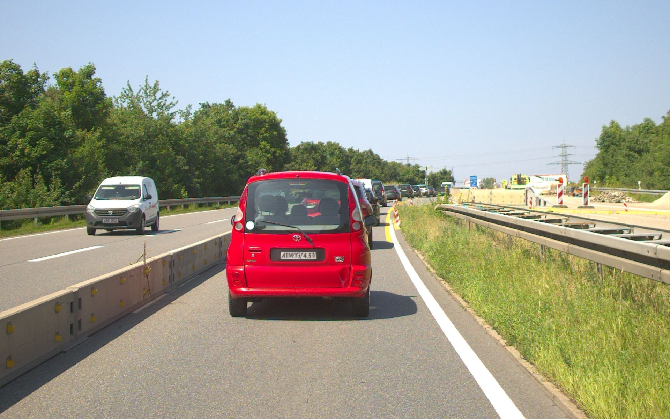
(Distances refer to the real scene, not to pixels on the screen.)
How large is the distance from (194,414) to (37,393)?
4.64ft

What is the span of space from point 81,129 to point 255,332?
4418 centimetres

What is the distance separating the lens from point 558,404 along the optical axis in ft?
27.3

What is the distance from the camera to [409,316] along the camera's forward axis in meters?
13.7

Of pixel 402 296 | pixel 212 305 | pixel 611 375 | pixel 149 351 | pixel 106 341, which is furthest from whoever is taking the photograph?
pixel 402 296

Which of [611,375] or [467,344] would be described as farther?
[467,344]

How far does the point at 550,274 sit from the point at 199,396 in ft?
23.0

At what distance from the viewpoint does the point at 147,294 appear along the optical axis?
14396mm

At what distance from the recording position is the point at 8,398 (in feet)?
27.6

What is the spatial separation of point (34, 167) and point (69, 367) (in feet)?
146

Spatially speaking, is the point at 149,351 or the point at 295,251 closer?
the point at 149,351

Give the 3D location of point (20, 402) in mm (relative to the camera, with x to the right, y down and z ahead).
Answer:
(-2236, 1401, 8566)

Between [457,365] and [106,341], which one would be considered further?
[106,341]

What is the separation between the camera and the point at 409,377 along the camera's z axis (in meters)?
9.52

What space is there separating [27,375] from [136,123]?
6312 centimetres

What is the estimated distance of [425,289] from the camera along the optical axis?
17.3 metres

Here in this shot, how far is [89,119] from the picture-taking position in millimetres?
66284

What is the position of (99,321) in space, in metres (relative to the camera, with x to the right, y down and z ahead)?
(-2.24, 1.11, 11.48)

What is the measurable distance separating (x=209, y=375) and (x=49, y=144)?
45.0 meters

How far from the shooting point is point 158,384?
9100 mm

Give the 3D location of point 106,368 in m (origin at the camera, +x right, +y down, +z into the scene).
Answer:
(-1.86, 1.33, 9.83)

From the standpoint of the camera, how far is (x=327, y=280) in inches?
513

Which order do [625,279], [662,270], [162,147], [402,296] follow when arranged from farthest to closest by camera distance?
[162,147]
[402,296]
[625,279]
[662,270]
